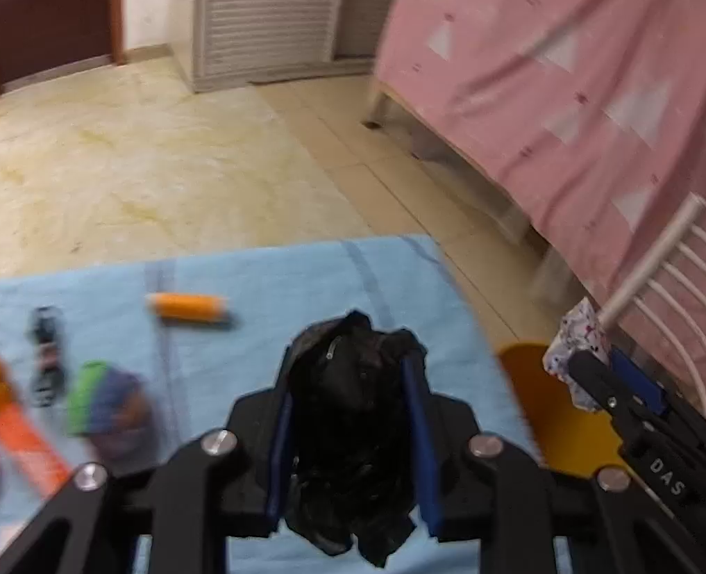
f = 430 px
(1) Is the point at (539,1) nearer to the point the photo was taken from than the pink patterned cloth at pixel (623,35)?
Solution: no
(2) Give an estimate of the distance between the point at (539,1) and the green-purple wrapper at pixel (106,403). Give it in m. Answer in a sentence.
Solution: As the crow flies, the point at (539,1) to the green-purple wrapper at pixel (106,403) is 1.530 meters.
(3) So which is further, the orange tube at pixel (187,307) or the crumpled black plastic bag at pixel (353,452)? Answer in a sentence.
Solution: Of the orange tube at pixel (187,307) and the crumpled black plastic bag at pixel (353,452), the one farther from the camera is the orange tube.
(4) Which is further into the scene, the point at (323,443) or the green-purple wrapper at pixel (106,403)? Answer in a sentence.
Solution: From the camera's viewpoint, the farther of the point at (323,443) and the green-purple wrapper at pixel (106,403) is the green-purple wrapper at pixel (106,403).
